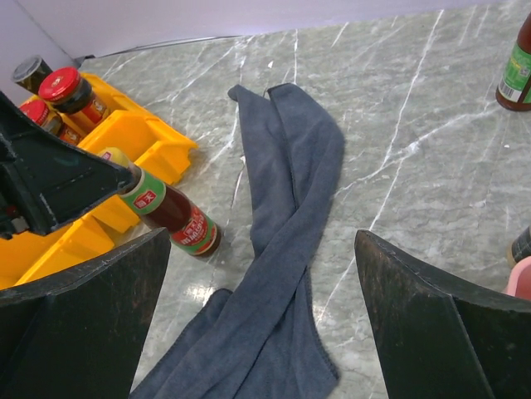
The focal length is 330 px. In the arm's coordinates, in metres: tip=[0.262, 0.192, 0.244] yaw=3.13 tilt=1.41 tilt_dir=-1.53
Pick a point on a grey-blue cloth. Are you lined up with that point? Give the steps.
Grey-blue cloth: at (251, 345)
Going straight down, the gripper lands at: (338, 323)
Offset right in the image ≈ -0.089 m
Offset up in the image ≈ -0.021 m
Image right, in the arm's axes = (cos(yaw), sin(yaw)) = (cos(3.13), sin(3.13)) = (-1.000, 0.012)
Image up, in the arm's axes = (-sin(yaw), cos(yaw)) = (-0.012, -1.000)
Move = offset right × image right + offset up × image up = -0.089 × (-1.000, 0.012) + (-0.021) × (-0.012, -1.000) = (0.089, 0.020) m
Target = tip + move = (0.262, 0.192) + (0.089, 0.020) = (0.351, 0.212) m
Length of the move = √(0.089² + 0.020²) = 0.091 m
Lined up (within 0.02 m)? 0.091 ≥ 0.02, so no
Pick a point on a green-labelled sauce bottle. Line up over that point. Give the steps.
Green-labelled sauce bottle: at (161, 205)
Going straight down, the gripper lands at: (338, 323)
Offset right in the image ≈ -0.147 m
Offset up in the image ≈ 0.097 m
Image right, in the arm's axes = (cos(yaw), sin(yaw)) = (cos(3.13), sin(3.13)) = (-1.000, 0.012)
Image up, in the arm's axes = (-sin(yaw), cos(yaw)) = (-0.012, -1.000)
Move = offset right × image right + offset up × image up = -0.147 × (-1.000, 0.012) + 0.097 × (-0.012, -1.000) = (0.146, -0.099) m
Target = tip + move = (0.262, 0.192) + (0.146, -0.099) = (0.408, 0.093) m
Length of the move = √(0.146² + (-0.099)²) = 0.176 m
Lined up to begin with (within 0.02 m)? 0.176 ≥ 0.02, so no
